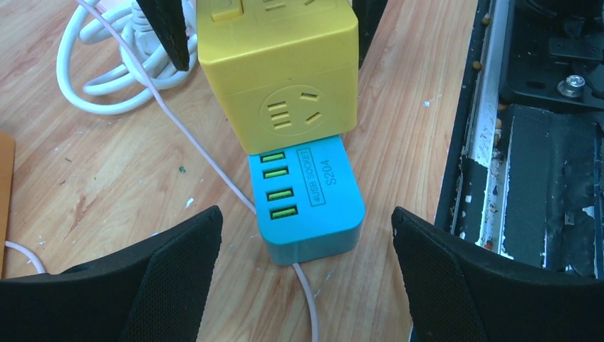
If this photo were mirrored by mistake, on which side of the yellow cube socket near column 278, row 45 would the orange power strip appear, right or left?
Right.
Listing the plug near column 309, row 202 and the orange power strip by position from left to right, someone accidentally reversed the order. Which ended up last, the plug or the orange power strip?
The orange power strip.
Assuming identical actual sizes, which would cover fewer pixels: the yellow cube socket or the orange power strip?
The orange power strip.
If you scatter-plot the objects' pixel coordinates on matplotlib's default y-up axes without inverting them, which of the yellow cube socket or the plug is plotted lower?
The yellow cube socket.
